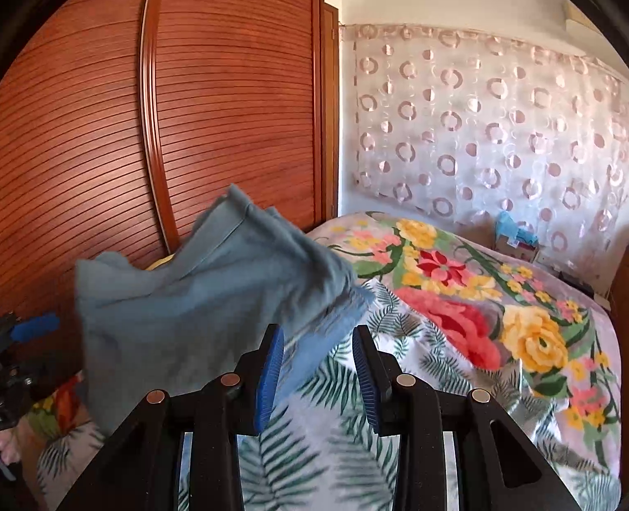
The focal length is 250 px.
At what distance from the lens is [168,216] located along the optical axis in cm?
68.2

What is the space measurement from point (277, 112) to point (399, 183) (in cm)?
123.4

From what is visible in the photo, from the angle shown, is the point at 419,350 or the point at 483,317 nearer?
the point at 419,350

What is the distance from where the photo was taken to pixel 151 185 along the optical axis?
0.61 m

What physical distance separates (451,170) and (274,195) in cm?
124.3

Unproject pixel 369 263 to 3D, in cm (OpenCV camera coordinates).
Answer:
(18.4, 2.6, 85.4)

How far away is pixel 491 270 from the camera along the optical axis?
32.95 inches

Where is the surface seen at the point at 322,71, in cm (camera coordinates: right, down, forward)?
(3.4, -81.6, 93.1)

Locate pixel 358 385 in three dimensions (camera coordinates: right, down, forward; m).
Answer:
(0.045, 0.133, 0.239)

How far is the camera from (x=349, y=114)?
1.84 metres

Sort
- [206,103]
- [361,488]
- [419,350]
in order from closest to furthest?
[361,488]
[419,350]
[206,103]

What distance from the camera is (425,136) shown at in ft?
5.04

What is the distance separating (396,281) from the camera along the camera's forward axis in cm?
79.2

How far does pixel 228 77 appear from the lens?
2.147 feet

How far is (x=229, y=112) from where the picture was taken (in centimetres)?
71.8

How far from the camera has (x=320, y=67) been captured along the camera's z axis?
2.983ft

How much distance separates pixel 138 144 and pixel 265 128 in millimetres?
459

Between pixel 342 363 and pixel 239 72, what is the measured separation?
886mm

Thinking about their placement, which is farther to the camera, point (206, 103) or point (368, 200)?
point (368, 200)

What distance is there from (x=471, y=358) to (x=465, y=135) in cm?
145.0

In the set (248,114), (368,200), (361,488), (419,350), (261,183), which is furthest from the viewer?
(368,200)

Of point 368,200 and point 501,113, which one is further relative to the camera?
point 368,200

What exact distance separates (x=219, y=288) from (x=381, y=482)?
21.7cm
